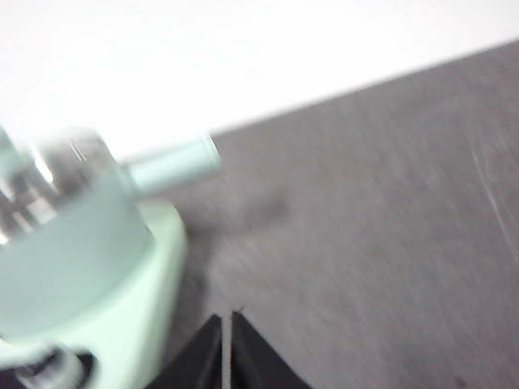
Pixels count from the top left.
Operator: Relative to my fingertips, how far to the side is the lid at column 24, row 188? Reply in plain English.
Robot: The sideways correction needed to align the end effector with the lid at column 24, row 188 is 15 cm left.
